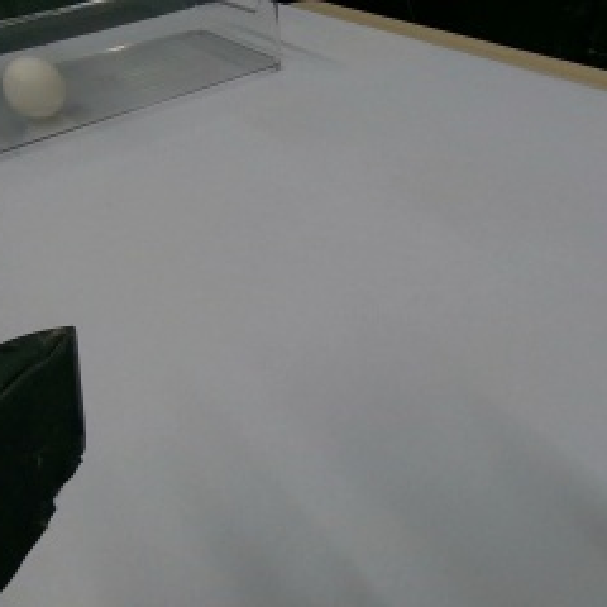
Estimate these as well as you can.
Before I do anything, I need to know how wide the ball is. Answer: About 3.8 cm across.
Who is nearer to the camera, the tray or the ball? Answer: The ball.
